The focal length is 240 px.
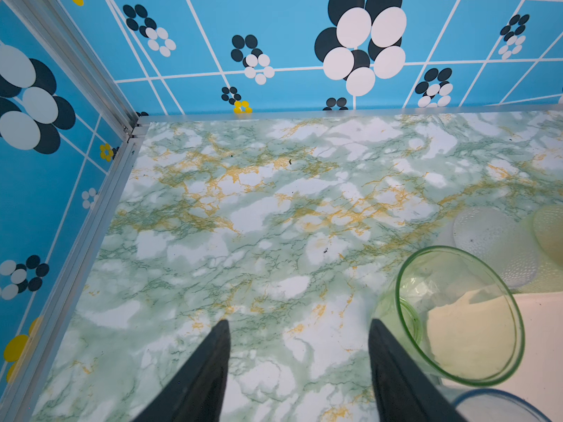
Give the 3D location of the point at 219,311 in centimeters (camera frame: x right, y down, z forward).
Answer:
(-7.5, 11.6, 30.5)

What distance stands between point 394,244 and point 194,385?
32.0cm

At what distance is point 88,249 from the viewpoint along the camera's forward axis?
1.174ft

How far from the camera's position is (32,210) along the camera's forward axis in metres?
0.348

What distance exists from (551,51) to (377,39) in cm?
32.9

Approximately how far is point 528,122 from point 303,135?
0.432 metres

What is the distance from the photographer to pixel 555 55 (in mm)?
391

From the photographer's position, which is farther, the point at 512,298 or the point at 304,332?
the point at 304,332

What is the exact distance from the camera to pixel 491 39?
372 mm

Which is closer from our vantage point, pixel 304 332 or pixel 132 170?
pixel 304 332

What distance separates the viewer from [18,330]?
33.7cm

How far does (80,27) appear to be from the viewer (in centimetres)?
36.3

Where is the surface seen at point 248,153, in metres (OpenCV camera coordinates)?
(-0.057, -0.097, 0.416)

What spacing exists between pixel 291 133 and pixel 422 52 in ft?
0.867

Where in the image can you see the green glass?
[458,317]

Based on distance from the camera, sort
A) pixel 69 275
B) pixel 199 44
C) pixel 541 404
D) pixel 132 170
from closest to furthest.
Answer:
pixel 541 404, pixel 69 275, pixel 199 44, pixel 132 170

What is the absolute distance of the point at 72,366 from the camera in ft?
0.949

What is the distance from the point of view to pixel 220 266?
0.329m
